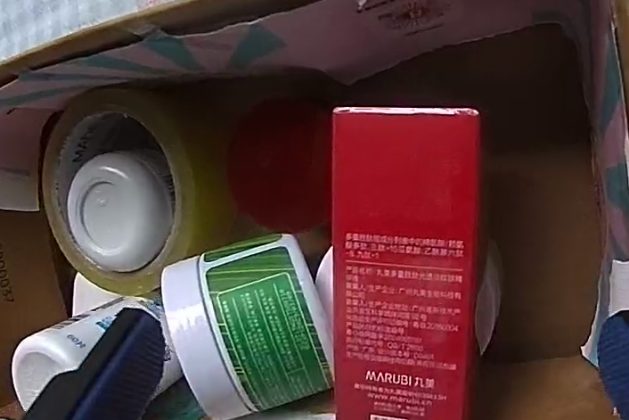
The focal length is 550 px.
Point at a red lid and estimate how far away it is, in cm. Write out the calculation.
Pixel: (282, 169)
Edge pixels: (278, 232), (279, 97)
Size in the image = √((279 − 278)² + (232 − 97)²) = 135 px
Real size ≈ 5.2 cm
Depth = focal length × real size / size in the image = 550 × 5.2 / 135 = 21.2 cm
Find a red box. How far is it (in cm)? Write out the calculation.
Pixel: (405, 267)
Edge pixels: (333, 281), (478, 281)
Size in the image = 478 − 333 = 145 px
Real size ≈ 4.1 cm
Depth = focal length × real size / size in the image = 550 × 4.1 / 145 = 15.6 cm
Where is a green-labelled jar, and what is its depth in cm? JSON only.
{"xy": [249, 326], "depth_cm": 18.3}
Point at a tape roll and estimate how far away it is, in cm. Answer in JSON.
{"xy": [59, 169], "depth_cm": 23.8}
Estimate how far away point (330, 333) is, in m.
0.190
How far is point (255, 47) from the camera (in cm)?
17.6
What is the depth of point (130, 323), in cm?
10.4
